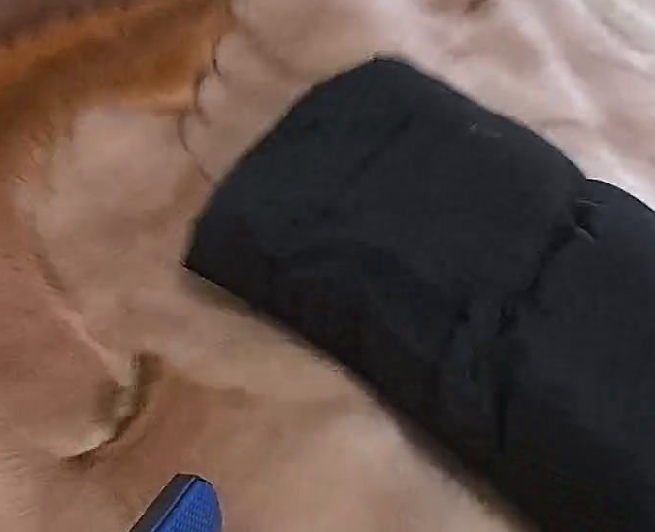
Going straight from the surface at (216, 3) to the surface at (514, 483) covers 0.258 m.
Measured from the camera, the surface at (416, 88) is 0.213 m away.
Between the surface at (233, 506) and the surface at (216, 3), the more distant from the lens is the surface at (216, 3).
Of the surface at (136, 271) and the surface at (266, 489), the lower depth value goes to the surface at (266, 489).
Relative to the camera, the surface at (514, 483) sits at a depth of 0.156 m.
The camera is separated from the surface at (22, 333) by 0.184 m.
